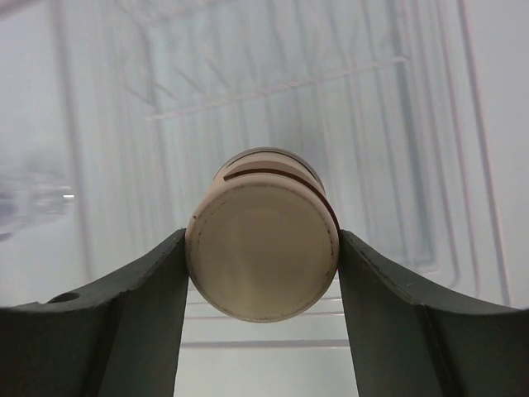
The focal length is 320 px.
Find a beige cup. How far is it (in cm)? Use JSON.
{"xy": [261, 233], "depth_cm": 12.9}
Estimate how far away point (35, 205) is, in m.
0.436
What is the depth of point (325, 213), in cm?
12.9
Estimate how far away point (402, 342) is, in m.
0.073
